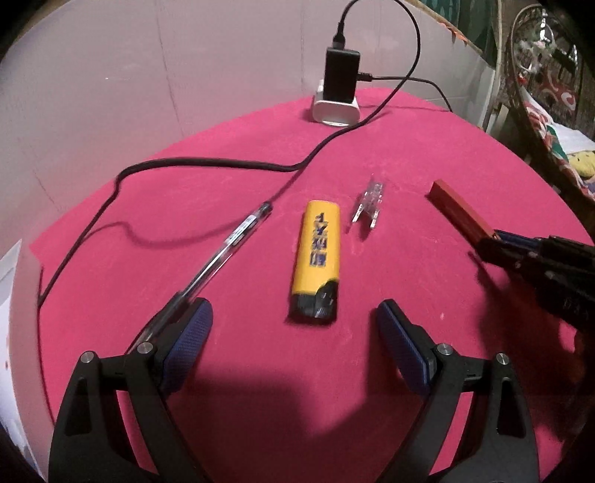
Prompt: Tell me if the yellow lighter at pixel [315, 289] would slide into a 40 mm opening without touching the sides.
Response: yep

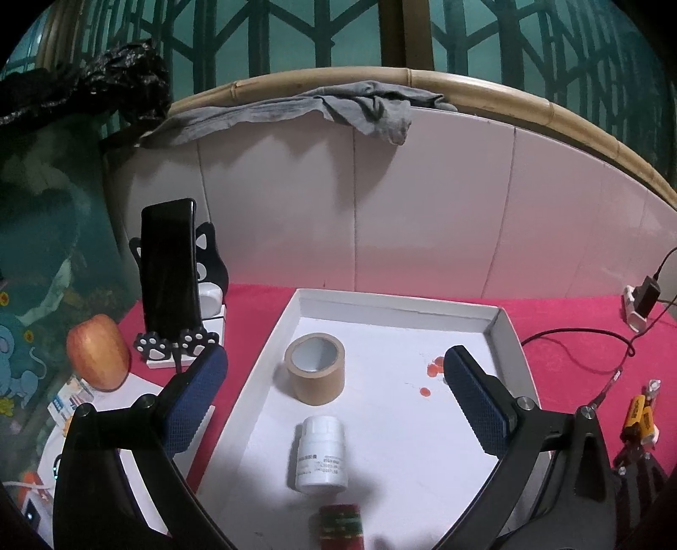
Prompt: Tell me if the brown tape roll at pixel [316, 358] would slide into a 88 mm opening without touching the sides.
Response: yep

